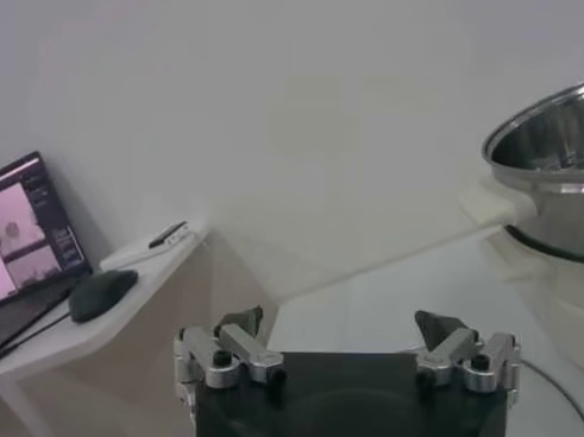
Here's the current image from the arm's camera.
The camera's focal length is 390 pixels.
1. Depth reading at the surface at x=540, y=183 (centimeters)? Number only.
27
2. The surface at x=357, y=280 is less than 160 centimeters from camera, true? True or false?
true
3. Depth reading at the surface at x=181, y=49 (centimeters)? Number only.
66
4. Camera distance of the surface at x=402, y=88 (centimeters)? Number only.
62
5. The surface at x=117, y=282 and the surface at x=182, y=302: which is further from the camera?
surface at x=182, y=302
6. Need depth of the surface at x=225, y=286 from the camera. (Unit: centimeters) Number only.
80
